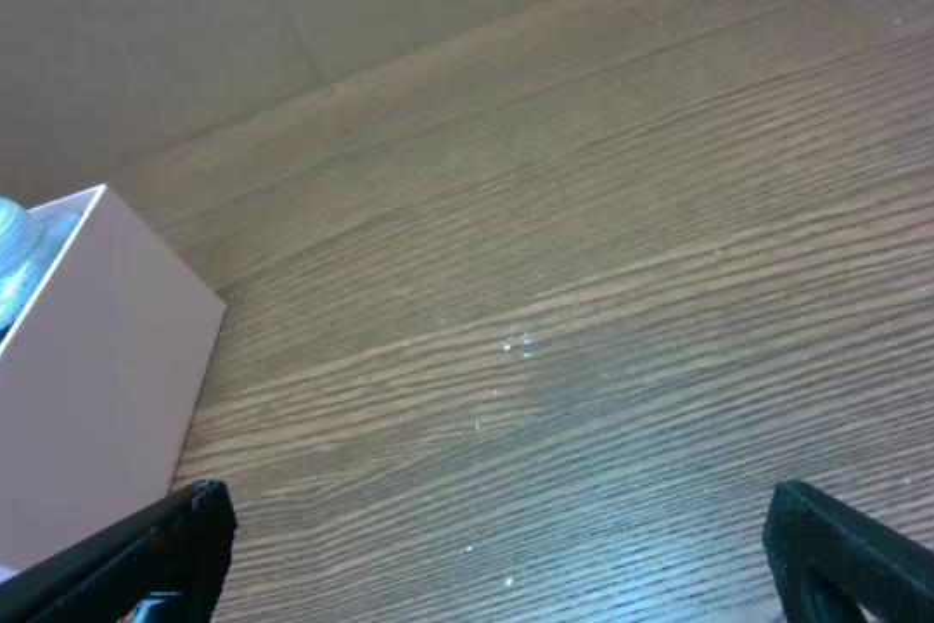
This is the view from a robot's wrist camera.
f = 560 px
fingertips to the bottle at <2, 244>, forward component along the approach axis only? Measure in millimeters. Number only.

170

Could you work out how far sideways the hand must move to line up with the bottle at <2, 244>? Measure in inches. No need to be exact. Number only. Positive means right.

-9

